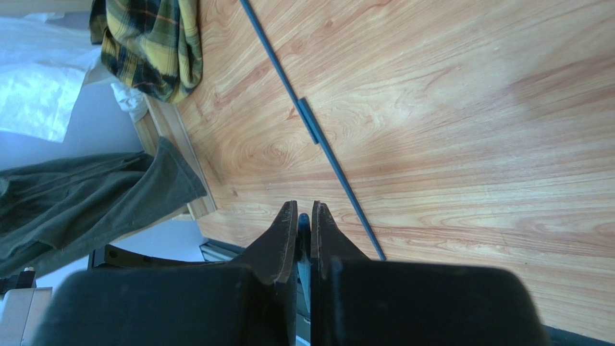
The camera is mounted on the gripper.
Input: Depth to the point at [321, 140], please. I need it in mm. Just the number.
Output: 323
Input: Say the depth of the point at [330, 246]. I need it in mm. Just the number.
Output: 90
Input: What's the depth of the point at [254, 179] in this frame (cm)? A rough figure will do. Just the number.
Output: 49
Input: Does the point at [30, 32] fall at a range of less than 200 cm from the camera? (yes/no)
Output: Yes
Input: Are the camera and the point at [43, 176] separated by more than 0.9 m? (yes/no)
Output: No
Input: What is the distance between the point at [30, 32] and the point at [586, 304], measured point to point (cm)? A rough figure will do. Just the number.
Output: 98
